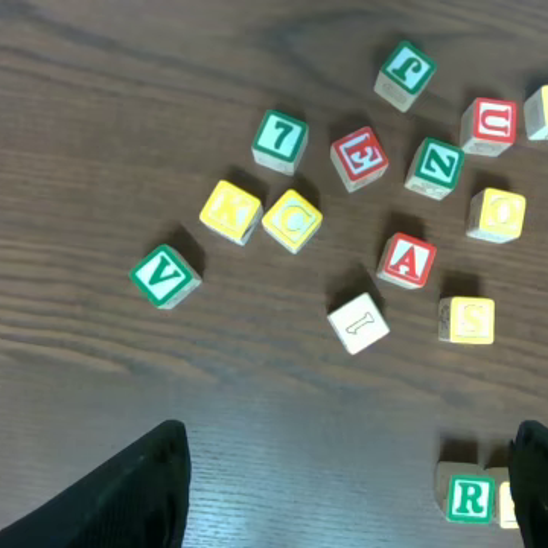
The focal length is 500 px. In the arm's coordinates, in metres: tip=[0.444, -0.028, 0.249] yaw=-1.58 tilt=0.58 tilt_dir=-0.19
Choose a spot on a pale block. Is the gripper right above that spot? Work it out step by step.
Pale block: pixel (358, 321)
Where the gripper would land: (301, 364)
Offset right in the picture ≈ 0.035 m
Offset up in the picture ≈ 0.029 m
Picture right, in the arm's axes = (cos(yaw), sin(yaw)) = (cos(-1.58), sin(-1.58)) = (-0.009, -1.000)
Picture up, in the arm's axes = (-sin(yaw), cos(yaw)) = (1.000, -0.009)
Move = offset right × picture right + offset up × picture up = 0.035 × (-0.009, -1.000) + 0.029 × (1.000, -0.009) = (0.029, -0.035) m
Target = tip + move = (0.444, -0.028) + (0.029, -0.035) = (0.473, -0.063) m
Distance to move = √(0.029² + (-0.035)²) = 0.045 m
Lined up (within 0.02 m)? 0.045 ≥ 0.02, so no
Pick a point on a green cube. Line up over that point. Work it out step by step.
Green cube: pixel (439, 159)
Where the gripper would land: (301, 364)
Offset right in the picture ≈ 0.089 m
Offset up in the picture ≈ 0.141 m
Picture right, in the arm's axes = (cos(yaw), sin(yaw)) = (cos(-1.58), sin(-1.58)) = (-0.009, -1.000)
Picture up, in the arm's axes = (-sin(yaw), cos(yaw)) = (1.000, -0.009)
Move = offset right × picture right + offset up × picture up = 0.089 × (-0.009, -1.000) + 0.141 × (1.000, -0.009) = (0.140, -0.090) m
Target = tip + move = (0.444, -0.028) + (0.140, -0.090) = (0.584, -0.118) m
Distance to move = √(0.140² + (-0.090)²) = 0.166 m
Already lined up (within 0.02 m)? 0.166 ≥ 0.02, so no
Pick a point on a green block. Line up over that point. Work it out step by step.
Green block: pixel (472, 487)
Where the gripper would land: (301, 364)
Offset right in the picture ≈ 0.112 m
Offset up in the picture ≈ -0.077 m
Picture right, in the arm's axes = (cos(yaw), sin(yaw)) = (cos(-1.58), sin(-1.58)) = (-0.009, -1.000)
Picture up, in the arm's axes = (-sin(yaw), cos(yaw)) = (1.000, -0.009)
Move = offset right × picture right + offset up × picture up = 0.112 × (-0.009, -1.000) + (-0.077) × (1.000, -0.009) = (-0.078, -0.111) m
Target = tip + move = (0.444, -0.028) + (-0.078, -0.111) = (0.366, -0.139) m
Distance to move = √((-0.078)² + (-0.111)²) = 0.136 m
Already lined up (within 0.02 m)? 0.136 ≥ 0.02, so no
